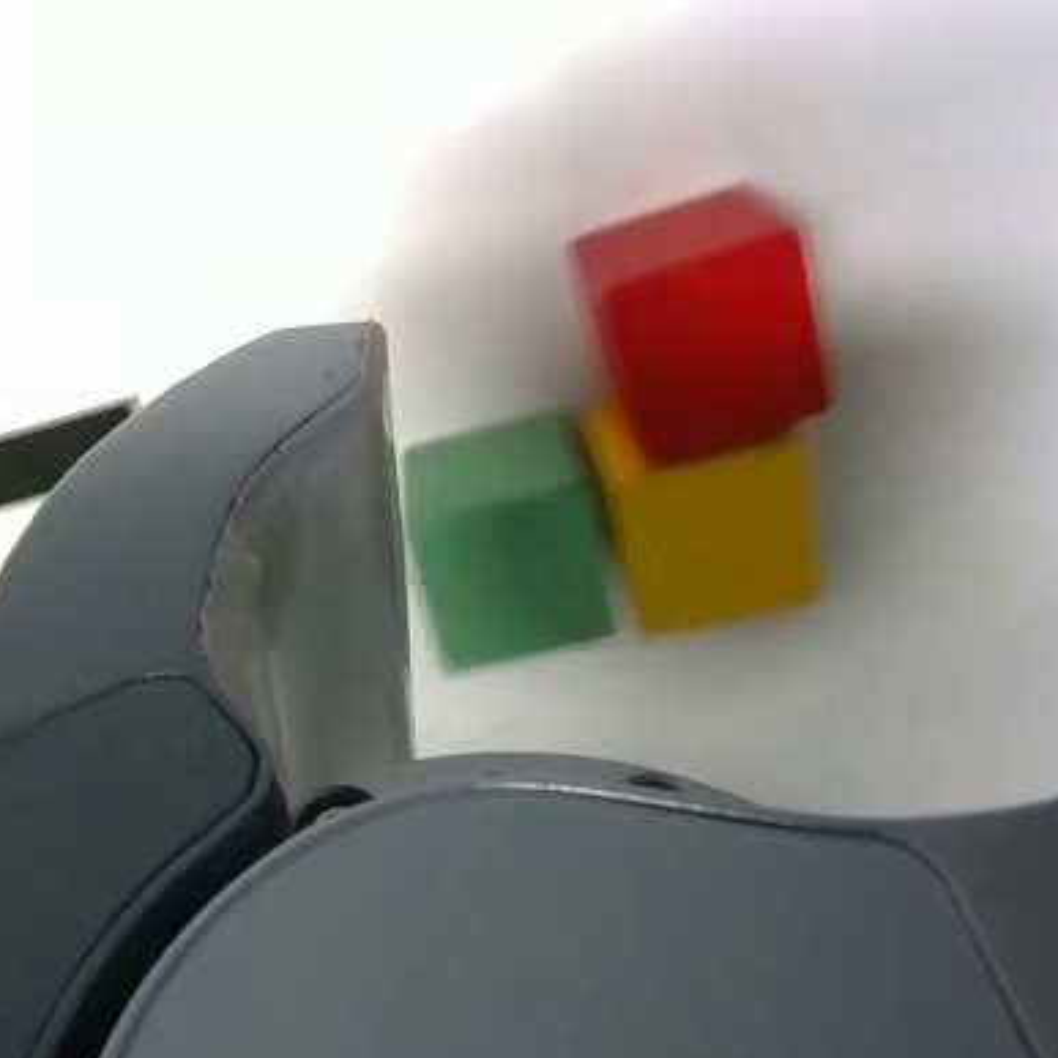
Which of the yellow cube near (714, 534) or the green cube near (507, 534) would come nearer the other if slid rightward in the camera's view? the green cube
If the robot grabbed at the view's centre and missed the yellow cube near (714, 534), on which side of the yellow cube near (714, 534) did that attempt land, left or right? left
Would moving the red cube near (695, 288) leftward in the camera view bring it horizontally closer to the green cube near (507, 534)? yes
